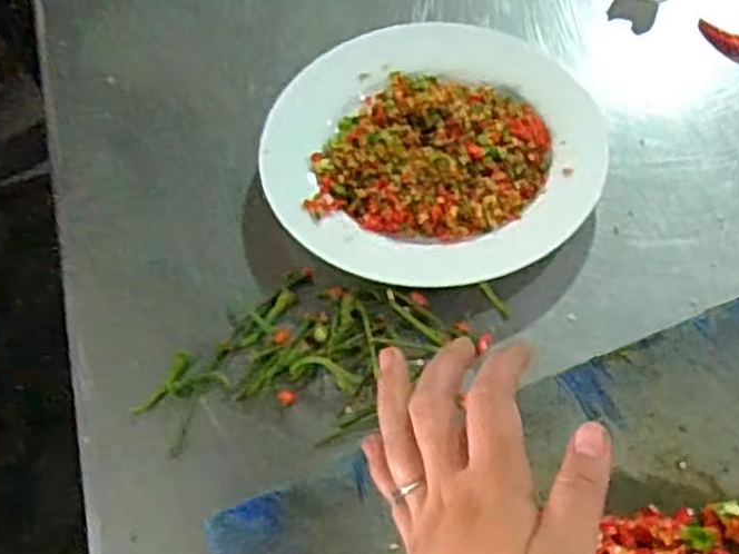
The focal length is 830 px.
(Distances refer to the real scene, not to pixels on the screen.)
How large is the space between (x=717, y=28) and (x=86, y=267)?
43.1cm

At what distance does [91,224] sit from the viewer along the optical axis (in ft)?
1.698

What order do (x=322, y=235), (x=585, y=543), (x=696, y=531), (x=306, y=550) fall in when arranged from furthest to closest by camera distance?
(x=322, y=235)
(x=306, y=550)
(x=696, y=531)
(x=585, y=543)

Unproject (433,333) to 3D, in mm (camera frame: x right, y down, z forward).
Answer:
(34, 30, 440)

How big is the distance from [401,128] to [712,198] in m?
0.190

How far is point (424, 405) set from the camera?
0.322 m

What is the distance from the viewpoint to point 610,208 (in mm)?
474

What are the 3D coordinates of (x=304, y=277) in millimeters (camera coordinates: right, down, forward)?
(-35, 1, 471)

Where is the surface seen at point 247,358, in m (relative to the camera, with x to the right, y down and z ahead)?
(-0.062, 0.043, 0.450)

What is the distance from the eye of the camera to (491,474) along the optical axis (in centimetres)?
29.1

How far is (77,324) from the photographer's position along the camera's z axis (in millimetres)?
491

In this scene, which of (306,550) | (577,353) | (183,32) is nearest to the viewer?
(306,550)

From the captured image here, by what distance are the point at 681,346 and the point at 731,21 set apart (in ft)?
0.907

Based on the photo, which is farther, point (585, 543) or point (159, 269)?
point (159, 269)

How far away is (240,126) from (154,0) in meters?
0.156

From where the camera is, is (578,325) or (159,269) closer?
(578,325)

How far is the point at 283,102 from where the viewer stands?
20.52 inches

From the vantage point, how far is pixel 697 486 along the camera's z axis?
0.360 m

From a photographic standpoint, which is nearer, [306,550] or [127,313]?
[306,550]

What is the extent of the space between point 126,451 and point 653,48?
1.363 ft

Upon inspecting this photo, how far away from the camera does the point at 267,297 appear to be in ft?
1.535

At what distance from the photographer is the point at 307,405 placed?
0.426 metres

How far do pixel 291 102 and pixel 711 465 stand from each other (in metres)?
0.322
